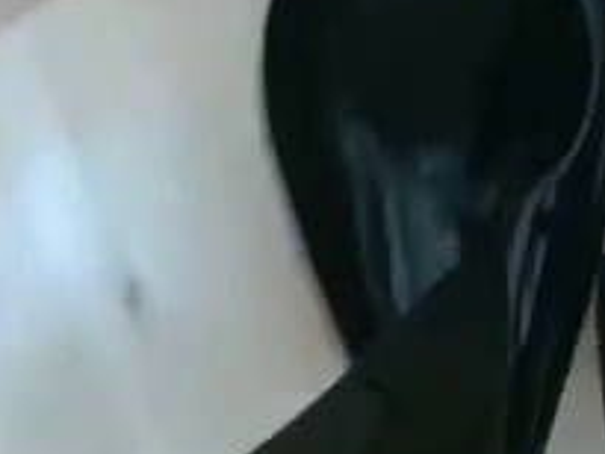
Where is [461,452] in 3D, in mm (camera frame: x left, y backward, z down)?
(-11, -64, 15)

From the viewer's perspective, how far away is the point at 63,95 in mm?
161

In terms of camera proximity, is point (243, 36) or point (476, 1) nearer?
point (476, 1)

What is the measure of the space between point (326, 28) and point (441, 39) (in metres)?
0.02

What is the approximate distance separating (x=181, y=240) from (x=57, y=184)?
0.084ft

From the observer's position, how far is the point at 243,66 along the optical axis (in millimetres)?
142

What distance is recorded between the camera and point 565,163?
11.2cm

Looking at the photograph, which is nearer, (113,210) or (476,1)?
(476,1)

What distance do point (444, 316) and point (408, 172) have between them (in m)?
0.04

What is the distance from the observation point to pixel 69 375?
0.17 metres

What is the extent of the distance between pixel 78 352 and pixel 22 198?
0.090 feet

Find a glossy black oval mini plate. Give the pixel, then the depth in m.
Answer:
[447,78], 0.118 m

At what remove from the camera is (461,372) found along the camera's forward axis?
2.96 inches

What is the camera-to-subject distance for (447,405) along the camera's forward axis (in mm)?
70

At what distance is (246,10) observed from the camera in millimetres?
139

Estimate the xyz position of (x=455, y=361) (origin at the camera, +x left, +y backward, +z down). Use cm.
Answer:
(-1.3, -7.8, 1.1)

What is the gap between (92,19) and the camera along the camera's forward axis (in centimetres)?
15.4

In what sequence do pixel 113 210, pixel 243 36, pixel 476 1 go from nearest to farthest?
pixel 476 1 → pixel 243 36 → pixel 113 210
